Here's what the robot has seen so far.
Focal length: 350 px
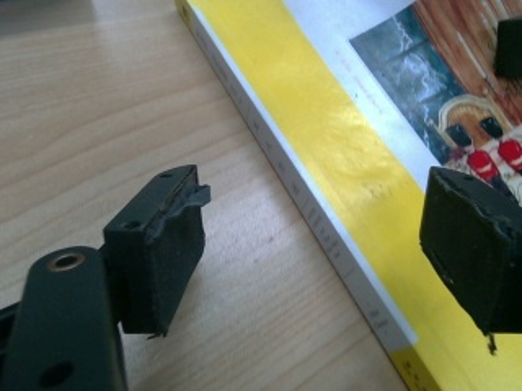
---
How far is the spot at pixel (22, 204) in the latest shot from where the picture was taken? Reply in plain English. I'd estimate 12.1 cm.
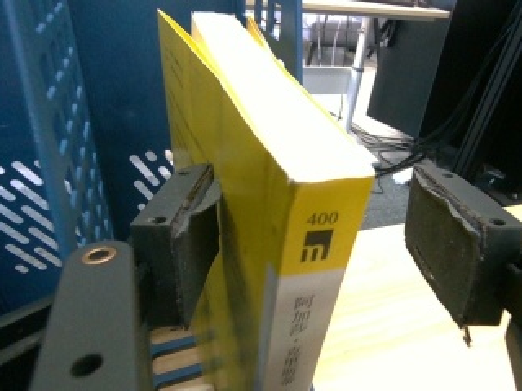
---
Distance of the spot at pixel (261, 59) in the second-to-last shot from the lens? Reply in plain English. Depth: 15.6 cm.
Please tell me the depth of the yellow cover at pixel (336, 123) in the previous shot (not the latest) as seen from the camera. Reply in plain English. About 14.3 cm from the camera.
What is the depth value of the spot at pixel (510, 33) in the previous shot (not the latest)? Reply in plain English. Looks like 13.4 cm.
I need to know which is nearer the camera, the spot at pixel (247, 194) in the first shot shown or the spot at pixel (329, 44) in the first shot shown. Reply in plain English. The spot at pixel (247, 194) in the first shot shown is in front.
